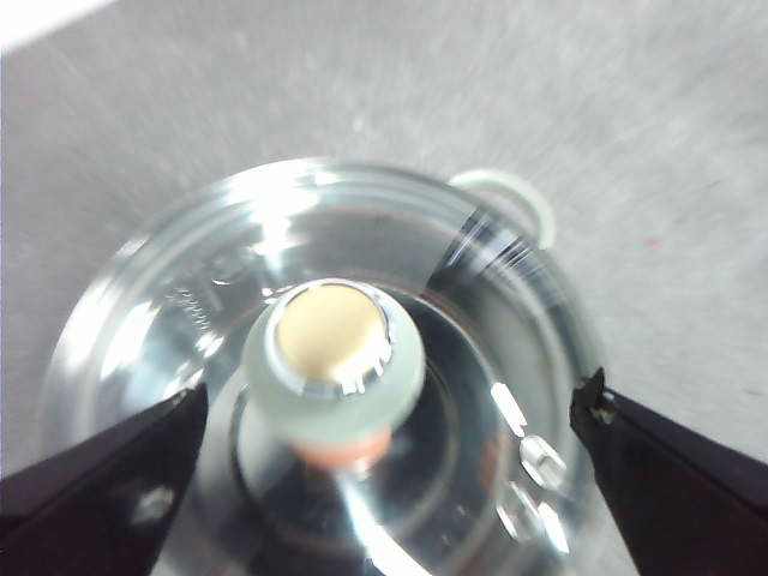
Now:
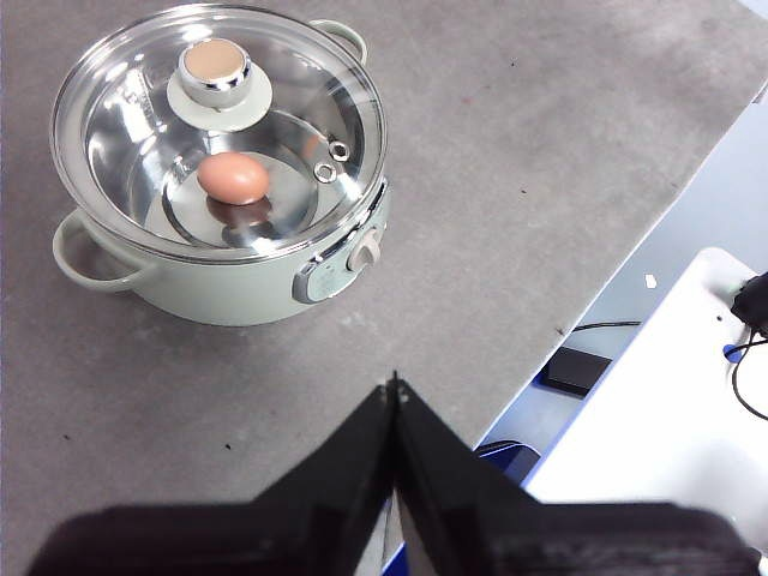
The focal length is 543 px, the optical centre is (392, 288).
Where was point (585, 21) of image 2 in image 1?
out of view
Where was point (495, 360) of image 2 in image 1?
out of view
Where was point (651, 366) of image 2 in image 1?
out of view
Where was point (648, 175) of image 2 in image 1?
out of view
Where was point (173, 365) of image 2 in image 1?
out of view
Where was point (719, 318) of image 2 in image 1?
out of view
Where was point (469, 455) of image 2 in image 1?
on the gripper
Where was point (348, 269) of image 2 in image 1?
out of view
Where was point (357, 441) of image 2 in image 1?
on the gripper
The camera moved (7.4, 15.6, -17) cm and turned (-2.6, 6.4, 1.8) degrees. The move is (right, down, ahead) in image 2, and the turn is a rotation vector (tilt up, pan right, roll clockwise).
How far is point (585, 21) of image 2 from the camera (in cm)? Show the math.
Match in image 1: out of view, so can't triangulate
Depth by eye ≈ 72.4 cm
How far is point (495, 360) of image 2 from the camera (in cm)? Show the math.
Match in image 1: out of view, so can't triangulate
Depth by eye ≈ 51.0 cm
